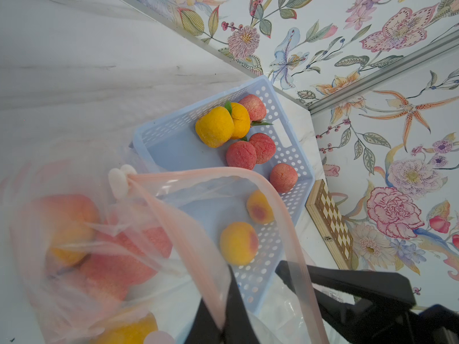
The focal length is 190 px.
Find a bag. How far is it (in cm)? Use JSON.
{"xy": [83, 262], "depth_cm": 18.1}
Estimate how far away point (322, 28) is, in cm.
49.5
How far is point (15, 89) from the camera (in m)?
0.203
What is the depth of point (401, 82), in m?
0.631
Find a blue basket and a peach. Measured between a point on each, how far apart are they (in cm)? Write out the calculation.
Blue basket: pixel (167, 144), depth ≈ 30.1 cm
Peach: pixel (237, 238), depth ≈ 29.5 cm
Difference in the image plane ≈ 17.4 cm
Depth difference = 30.1 - 29.5 = 0.6 cm
Straight-line distance = √(difference in the image plane² + depth difference²) = √(17.4² + 0.6²) = 17.4 cm
